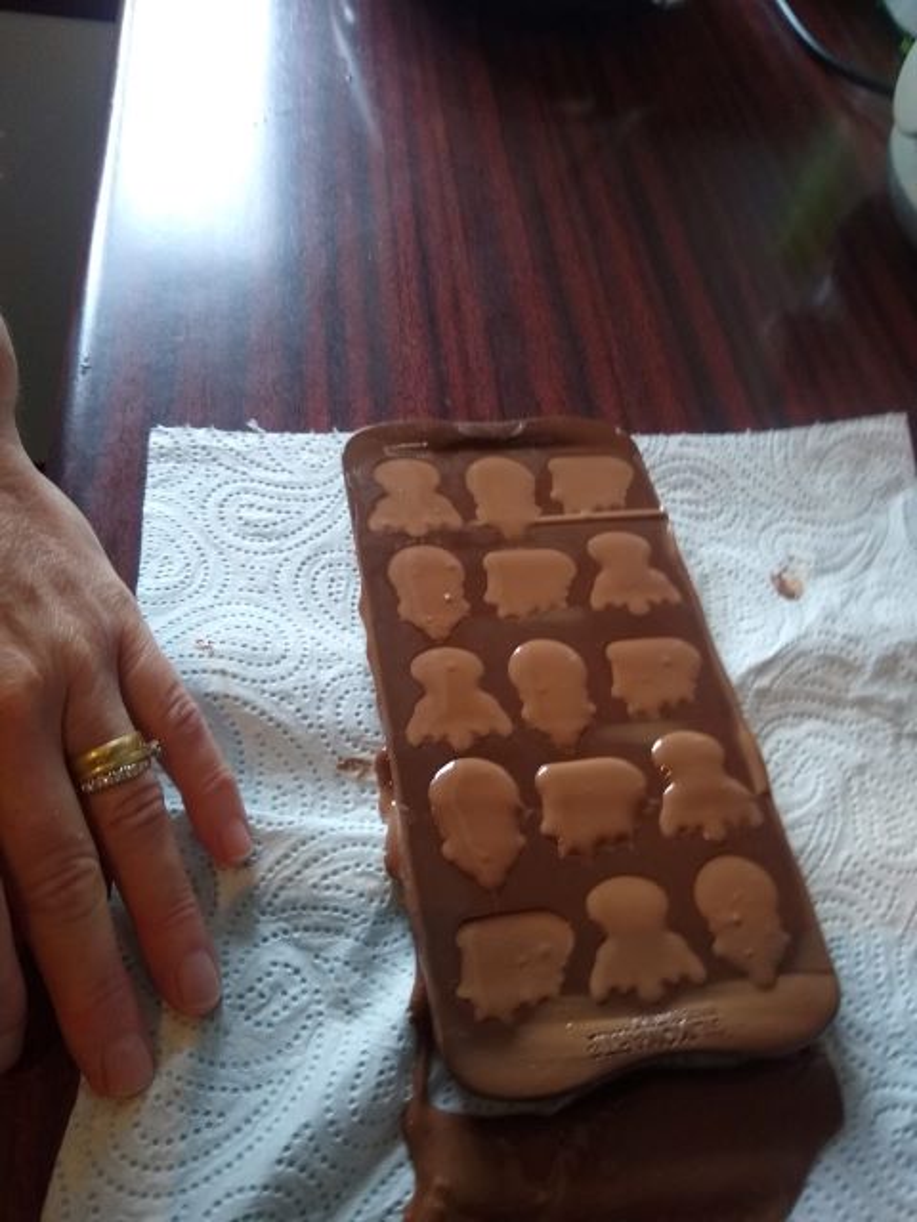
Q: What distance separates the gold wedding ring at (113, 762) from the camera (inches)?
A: 18.1 in
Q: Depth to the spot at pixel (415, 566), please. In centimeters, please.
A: 51.1 cm
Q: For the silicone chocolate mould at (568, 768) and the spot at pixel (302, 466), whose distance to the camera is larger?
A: the spot at pixel (302, 466)
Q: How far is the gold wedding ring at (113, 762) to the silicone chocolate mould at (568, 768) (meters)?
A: 0.119 m
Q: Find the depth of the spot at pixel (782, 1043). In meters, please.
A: 0.448 m
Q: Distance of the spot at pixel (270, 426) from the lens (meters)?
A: 0.567 m
